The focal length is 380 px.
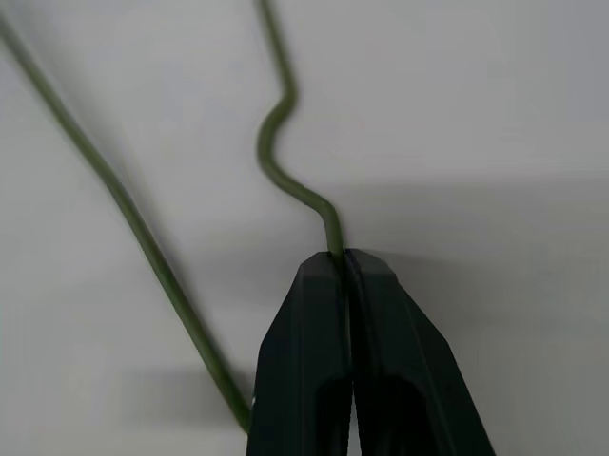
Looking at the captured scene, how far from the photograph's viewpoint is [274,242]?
0.100 metres

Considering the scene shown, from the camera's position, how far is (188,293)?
0.328ft

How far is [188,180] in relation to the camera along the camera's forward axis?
0.337ft

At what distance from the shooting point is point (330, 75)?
100 mm

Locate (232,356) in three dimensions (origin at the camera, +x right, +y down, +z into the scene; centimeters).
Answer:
(-1.8, 3.4, 9.7)

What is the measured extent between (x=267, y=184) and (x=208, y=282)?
1.21 inches

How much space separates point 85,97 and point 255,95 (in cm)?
4.8

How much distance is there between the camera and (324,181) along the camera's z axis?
98mm

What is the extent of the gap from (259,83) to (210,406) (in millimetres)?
87

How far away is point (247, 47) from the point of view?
102mm

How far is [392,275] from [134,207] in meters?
0.073

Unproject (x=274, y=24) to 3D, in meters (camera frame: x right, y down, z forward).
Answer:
(-0.007, -0.056, 0.102)

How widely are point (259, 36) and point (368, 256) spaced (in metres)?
0.068

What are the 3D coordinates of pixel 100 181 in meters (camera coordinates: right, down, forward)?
(-0.058, -0.013, 0.108)

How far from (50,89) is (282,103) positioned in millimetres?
67

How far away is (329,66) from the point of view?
0.330ft

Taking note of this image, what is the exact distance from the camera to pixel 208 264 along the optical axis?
0.101 metres

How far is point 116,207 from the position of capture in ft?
0.352
